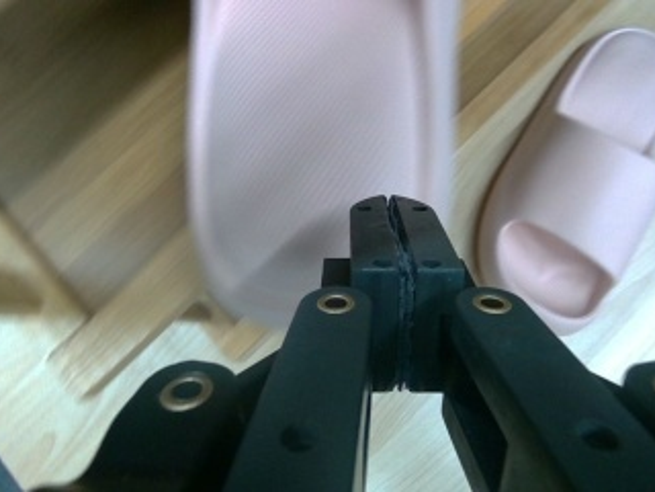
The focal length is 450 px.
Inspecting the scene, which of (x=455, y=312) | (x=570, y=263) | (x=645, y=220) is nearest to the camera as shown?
(x=455, y=312)

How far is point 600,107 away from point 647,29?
11.3 cm

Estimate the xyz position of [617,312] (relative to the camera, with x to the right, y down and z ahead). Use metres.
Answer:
(0.226, 0.052, 0.329)

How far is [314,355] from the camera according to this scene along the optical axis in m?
0.07

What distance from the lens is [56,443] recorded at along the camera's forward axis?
14.05 inches

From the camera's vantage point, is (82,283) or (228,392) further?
(82,283)

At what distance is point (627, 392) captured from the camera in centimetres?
6.0

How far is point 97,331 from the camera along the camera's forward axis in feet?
0.57

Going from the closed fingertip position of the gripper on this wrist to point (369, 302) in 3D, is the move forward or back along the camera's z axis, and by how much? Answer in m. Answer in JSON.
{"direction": "back", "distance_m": 0.030}

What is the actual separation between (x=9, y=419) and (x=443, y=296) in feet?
1.33

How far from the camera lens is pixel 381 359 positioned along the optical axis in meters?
0.09

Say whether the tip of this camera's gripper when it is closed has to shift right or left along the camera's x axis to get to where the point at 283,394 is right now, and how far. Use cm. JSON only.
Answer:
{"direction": "left", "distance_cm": 2.4}

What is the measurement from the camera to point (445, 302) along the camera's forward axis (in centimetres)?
8.8

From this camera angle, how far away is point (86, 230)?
183 millimetres

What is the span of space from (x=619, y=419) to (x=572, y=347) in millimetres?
321

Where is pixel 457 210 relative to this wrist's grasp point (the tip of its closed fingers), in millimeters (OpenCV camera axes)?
(89, -31, 246)

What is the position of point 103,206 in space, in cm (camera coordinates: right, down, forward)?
(-9.0, -1.6, 18.5)

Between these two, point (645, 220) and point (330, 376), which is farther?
point (645, 220)

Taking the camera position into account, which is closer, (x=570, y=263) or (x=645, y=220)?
(x=645, y=220)

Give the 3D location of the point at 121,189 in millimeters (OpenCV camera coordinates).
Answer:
(-83, -23, 185)

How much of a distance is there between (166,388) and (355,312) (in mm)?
32

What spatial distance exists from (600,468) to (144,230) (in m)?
0.17

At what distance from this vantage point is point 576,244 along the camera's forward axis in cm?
28.6

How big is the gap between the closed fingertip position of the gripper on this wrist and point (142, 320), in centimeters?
11.1

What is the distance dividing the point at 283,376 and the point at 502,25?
0.41 metres

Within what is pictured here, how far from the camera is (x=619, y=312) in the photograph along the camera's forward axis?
329mm

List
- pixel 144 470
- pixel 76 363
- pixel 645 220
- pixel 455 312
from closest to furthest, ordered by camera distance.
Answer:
pixel 144 470 < pixel 455 312 < pixel 76 363 < pixel 645 220
